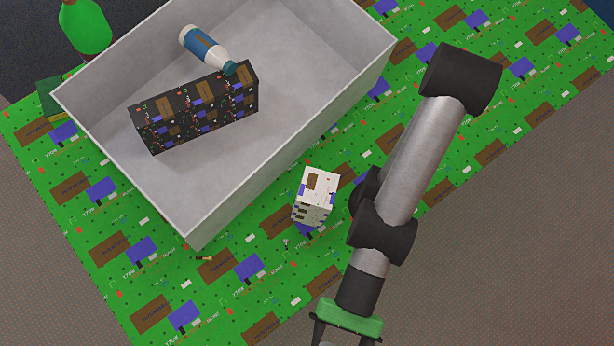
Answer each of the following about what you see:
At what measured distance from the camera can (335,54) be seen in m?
1.313

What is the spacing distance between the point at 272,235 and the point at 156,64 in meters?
0.494

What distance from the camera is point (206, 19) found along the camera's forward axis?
123.6 cm

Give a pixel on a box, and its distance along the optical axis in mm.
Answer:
[196, 108], 1066 mm

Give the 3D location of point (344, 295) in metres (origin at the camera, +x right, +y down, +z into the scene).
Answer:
(0.062, 0.206, 0.878)

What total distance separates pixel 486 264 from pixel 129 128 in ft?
4.544

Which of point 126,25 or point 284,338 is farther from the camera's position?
point 284,338

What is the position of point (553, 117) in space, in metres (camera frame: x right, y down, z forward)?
(0.999, -0.228, 2.140)

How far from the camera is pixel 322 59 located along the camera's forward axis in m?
1.306

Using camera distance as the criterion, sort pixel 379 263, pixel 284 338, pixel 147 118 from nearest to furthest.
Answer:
1. pixel 379 263
2. pixel 147 118
3. pixel 284 338

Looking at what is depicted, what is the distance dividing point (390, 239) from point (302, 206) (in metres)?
0.231

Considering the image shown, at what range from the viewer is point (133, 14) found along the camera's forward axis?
5.457 feet

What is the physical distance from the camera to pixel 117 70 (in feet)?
3.619

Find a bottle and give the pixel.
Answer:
[84,24]

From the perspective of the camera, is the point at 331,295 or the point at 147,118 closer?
the point at 147,118

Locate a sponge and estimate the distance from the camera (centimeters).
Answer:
(47, 101), 117.1 centimeters

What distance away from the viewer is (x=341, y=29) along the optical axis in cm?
121.8

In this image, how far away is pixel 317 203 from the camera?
99.6 centimetres

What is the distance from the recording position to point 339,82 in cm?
129.2

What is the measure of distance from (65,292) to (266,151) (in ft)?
3.409
